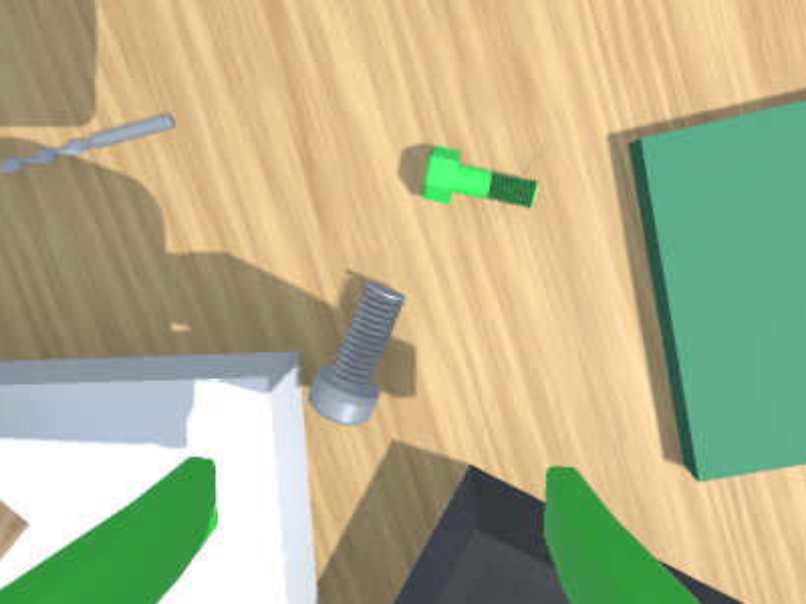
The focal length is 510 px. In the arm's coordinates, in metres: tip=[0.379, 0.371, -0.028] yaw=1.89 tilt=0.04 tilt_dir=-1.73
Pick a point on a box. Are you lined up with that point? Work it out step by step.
Box: at (97, 462)
Spot straight below the gripper: (402, 408)
Error right in the picture ≈ -0.076 m
Error up in the picture ≈ -0.007 m
Picture right, in the arm's axes = (cos(yaw), sin(yaw)) = (cos(1.89), sin(1.89)) = (-0.314, 0.949)
Picture up, in the arm's axes = (-sin(yaw), cos(yaw)) = (-0.949, -0.314)
Move = error right × picture right + error up × picture up = -0.076 × (-0.314, 0.949) + (-0.007) × (-0.949, -0.314) = (0.031, -0.070) m
Goal = tip + move = (0.379, 0.371) + (0.031, -0.070) = (0.410, 0.301) m
Length of the move = √(0.031² + (-0.070)²) = 0.077 m
Lined up (within 0.02 m)? 0.077 ≥ 0.02, so no
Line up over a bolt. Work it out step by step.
Bolt: at (357, 361)
Spot straight below the gripper: (402, 408)
Error right in the picture ≈ -0.011 m
Error up in the picture ≈ 0.017 m
Picture right, in the arm's axes = (cos(yaw), sin(yaw)) = (cos(1.89), sin(1.89)) = (-0.314, 0.949)
Picture up, in the arm's axes = (-sin(yaw), cos(yaw)) = (-0.949, -0.314)
Move = error right × picture right + error up × picture up = -0.011 × (-0.314, 0.949) + 0.017 × (-0.949, -0.314) = (-0.013, -0.016) m
Goal = tip + move = (0.379, 0.371) + (-0.013, -0.016) = (0.366, 0.355) m
Length of the move = √((-0.013)² + (-0.016)²) = 0.021 m
Lined up to begin with (within 0.02 m)? 0.021 ≥ 0.02, so no
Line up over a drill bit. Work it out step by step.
Drill bit: at (93, 141)
Spot straight below the gripper: (402, 408)
Error right in the picture ≈ -0.087 m
Error up in the picture ≈ 0.077 m
Picture right, in the arm's axes = (cos(yaw), sin(yaw)) = (cos(1.89), sin(1.89)) = (-0.314, 0.949)
Picture up, in the arm's axes = (-sin(yaw), cos(yaw)) = (-0.949, -0.314)
Move = error right × picture right + error up × picture up = -0.087 × (-0.314, 0.949) + 0.077 × (-0.949, -0.314) = (-0.046, -0.107) m
Goal = tip + move = (0.379, 0.371) + (-0.046, -0.107) = (0.333, 0.264) m
Length of the move = √((-0.046)² + (-0.107)²) = 0.116 m
Lined up to begin with (within 0.02 m)? 0.116 ≥ 0.02, so no
